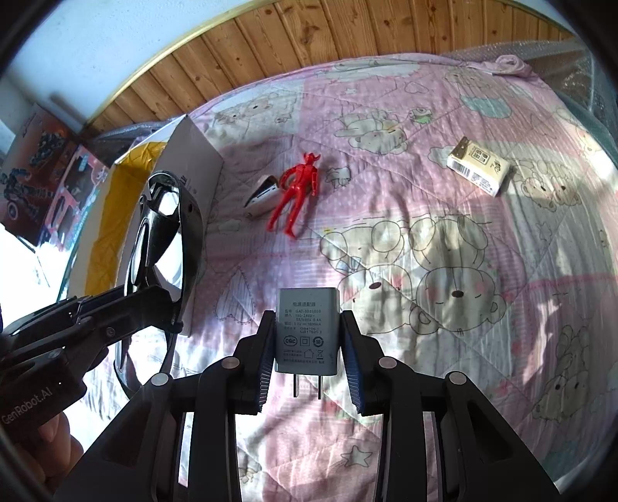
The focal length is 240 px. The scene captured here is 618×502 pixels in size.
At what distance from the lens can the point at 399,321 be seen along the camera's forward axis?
0.209 meters

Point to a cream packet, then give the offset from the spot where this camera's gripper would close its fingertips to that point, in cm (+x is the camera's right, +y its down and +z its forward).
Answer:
(479, 168), offset (20.5, -14.0, 8.4)

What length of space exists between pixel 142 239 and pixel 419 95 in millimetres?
456

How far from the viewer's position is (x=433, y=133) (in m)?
0.279

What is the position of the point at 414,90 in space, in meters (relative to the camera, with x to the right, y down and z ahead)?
(0.202, -0.307, 0.329)

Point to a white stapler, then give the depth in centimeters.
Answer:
[263,197], 29.3 centimeters

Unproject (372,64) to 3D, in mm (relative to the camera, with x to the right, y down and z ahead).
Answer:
(147, -424, 387)

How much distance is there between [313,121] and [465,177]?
10.18 inches

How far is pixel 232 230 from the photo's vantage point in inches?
12.50

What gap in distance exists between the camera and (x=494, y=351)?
16.3 cm

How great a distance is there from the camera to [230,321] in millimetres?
264

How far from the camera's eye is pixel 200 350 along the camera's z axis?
0.858ft

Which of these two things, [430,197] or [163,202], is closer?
[163,202]

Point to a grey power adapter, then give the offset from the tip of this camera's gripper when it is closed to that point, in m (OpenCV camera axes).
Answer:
(307,332), offset (0.000, -0.001, -0.023)

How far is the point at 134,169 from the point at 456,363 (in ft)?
1.987

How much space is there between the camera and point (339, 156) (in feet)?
1.014

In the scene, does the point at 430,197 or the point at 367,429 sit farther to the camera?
the point at 430,197

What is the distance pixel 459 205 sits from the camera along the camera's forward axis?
23.1 centimetres

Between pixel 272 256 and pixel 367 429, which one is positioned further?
pixel 272 256

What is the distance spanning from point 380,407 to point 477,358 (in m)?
0.179
